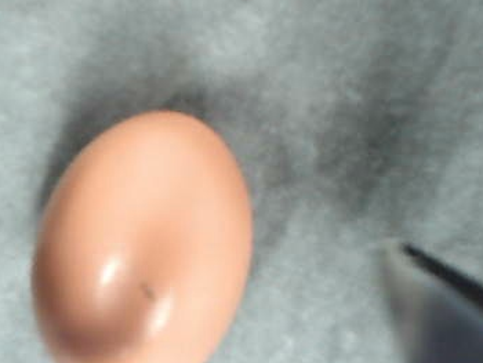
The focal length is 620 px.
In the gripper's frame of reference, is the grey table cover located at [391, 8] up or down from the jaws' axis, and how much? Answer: Up by 1.8 inches
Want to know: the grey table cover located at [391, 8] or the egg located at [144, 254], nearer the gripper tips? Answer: The egg
